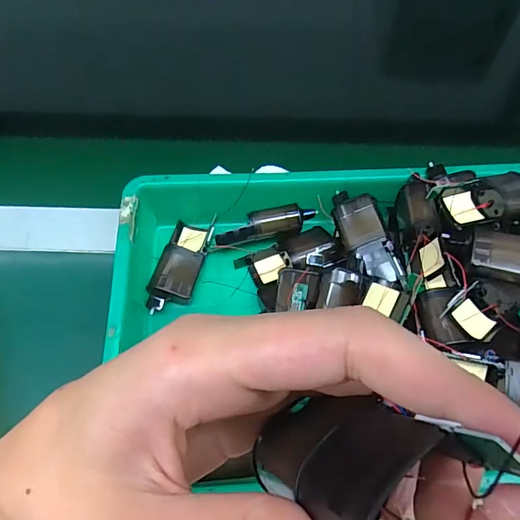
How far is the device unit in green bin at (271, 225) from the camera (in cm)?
38.6
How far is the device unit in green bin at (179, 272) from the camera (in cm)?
38.0
